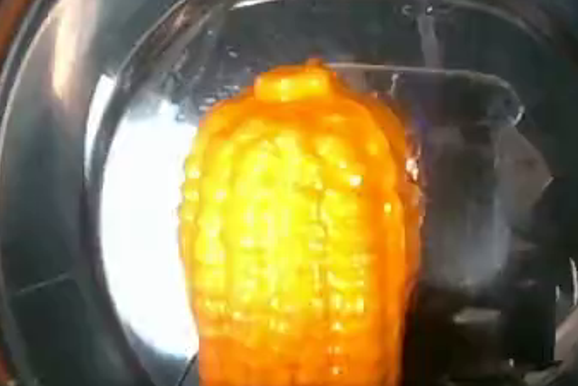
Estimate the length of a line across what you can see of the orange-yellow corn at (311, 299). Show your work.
Actual span: about 3.8 cm
Edge pixels: (189, 299), (410, 299)
Apparent span = 410 - 189 = 221 px
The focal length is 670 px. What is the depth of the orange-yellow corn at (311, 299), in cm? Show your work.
Distance = focal length * actual span / apparent span = 670 * 3.8 / 221 = 11.5 cm
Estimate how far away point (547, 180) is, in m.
0.162
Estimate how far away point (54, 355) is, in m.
0.176
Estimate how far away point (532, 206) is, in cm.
16.2
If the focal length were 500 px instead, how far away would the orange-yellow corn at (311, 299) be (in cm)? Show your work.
Distance = focal length * actual span / apparent span = 500 * 3.8 / 221 = 8.6 cm
